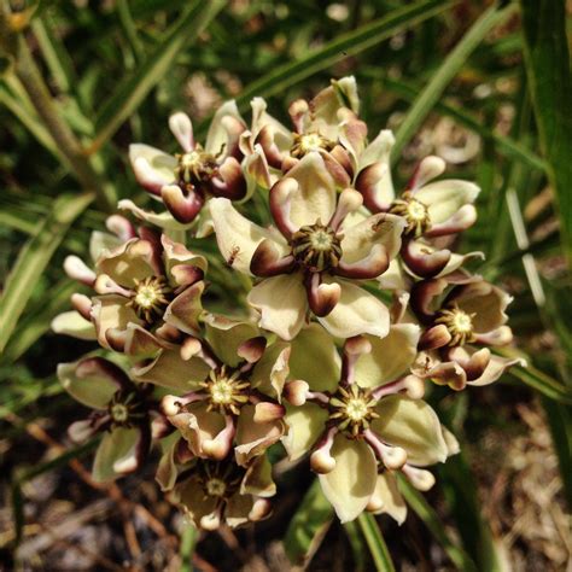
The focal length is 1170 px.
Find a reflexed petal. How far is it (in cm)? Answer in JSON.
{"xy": [350, 478], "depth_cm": 14.8}
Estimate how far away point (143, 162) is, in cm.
15.8
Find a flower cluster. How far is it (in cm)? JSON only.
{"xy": [292, 324], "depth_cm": 14.4}
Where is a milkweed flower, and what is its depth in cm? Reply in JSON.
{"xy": [311, 254], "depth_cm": 14.4}
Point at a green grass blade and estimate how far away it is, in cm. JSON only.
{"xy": [447, 75], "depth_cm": 17.9}
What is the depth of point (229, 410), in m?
0.145
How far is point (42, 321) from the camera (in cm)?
18.3
